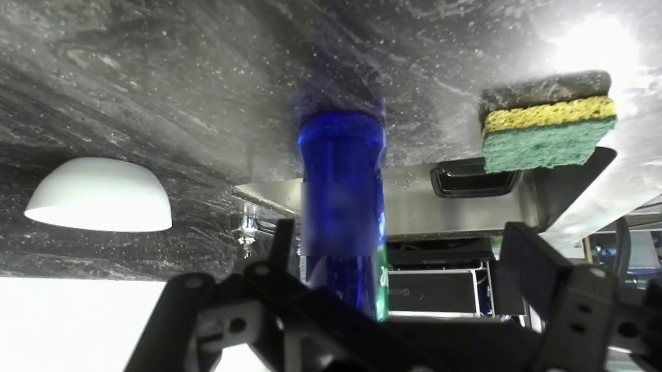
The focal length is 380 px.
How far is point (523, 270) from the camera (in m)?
0.14
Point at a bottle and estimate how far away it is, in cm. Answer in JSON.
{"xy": [341, 136], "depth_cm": 23.7}
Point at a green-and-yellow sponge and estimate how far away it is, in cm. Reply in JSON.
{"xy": [545, 136], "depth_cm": 24.3}
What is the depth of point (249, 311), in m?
0.11
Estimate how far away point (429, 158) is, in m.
0.33
